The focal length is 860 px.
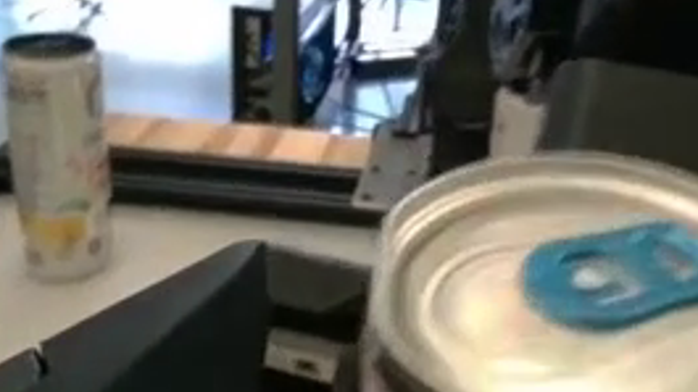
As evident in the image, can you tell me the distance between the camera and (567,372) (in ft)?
0.300

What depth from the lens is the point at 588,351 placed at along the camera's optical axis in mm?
94

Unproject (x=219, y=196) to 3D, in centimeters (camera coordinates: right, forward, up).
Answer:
(-9.8, 69.3, 0.1)

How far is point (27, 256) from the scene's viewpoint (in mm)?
600

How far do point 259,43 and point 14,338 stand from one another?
2007mm

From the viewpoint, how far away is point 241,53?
2.494m

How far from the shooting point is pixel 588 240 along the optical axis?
0.353 feet

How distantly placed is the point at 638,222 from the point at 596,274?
0.013m

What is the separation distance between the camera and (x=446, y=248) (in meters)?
0.107

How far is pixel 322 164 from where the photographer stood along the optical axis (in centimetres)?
75.2

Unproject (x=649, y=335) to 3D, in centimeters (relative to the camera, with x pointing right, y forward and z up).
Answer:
(3.4, 9.5, -1.6)

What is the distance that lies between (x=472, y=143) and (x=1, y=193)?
36.7cm

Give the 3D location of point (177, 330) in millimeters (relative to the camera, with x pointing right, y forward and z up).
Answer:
(-16, 85, -12)

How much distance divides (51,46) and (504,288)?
0.503m

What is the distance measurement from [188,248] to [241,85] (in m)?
1.860

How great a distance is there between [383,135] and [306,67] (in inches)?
61.29

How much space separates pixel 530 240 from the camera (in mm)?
108

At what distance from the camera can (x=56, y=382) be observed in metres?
0.074
